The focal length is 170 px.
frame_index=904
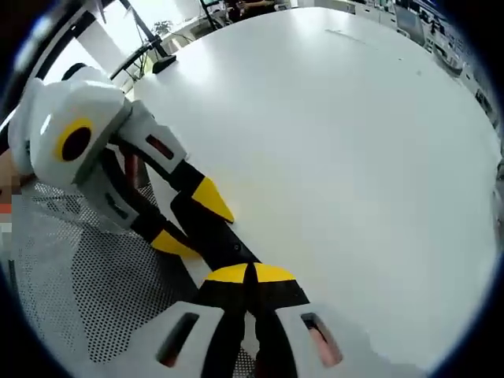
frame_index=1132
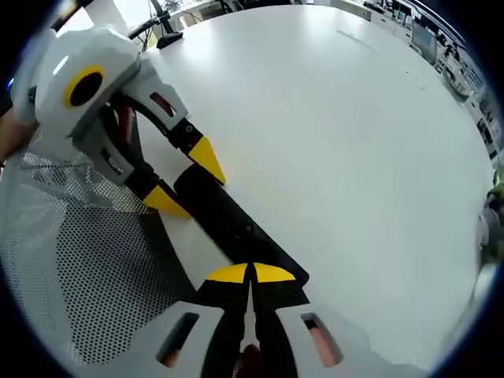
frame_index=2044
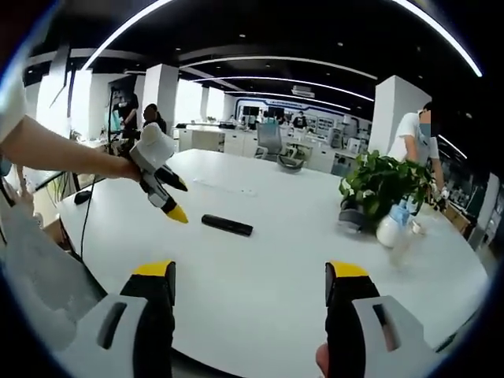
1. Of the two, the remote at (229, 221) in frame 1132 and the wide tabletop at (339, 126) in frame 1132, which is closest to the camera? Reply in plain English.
The remote is closer to the camera.
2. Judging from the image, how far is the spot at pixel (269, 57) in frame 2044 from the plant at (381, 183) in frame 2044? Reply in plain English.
approx 4027 millimeters
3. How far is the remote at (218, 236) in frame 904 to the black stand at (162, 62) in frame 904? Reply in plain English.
I'd say 594 millimeters.
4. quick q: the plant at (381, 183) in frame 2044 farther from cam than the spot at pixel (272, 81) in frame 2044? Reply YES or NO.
NO
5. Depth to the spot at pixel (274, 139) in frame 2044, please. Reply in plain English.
The spot at pixel (274, 139) in frame 2044 sits about 2585 millimeters away.
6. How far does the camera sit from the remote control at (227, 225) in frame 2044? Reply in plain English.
Looks like 463 millimeters.
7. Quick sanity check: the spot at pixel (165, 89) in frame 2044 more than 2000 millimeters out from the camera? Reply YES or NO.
YES
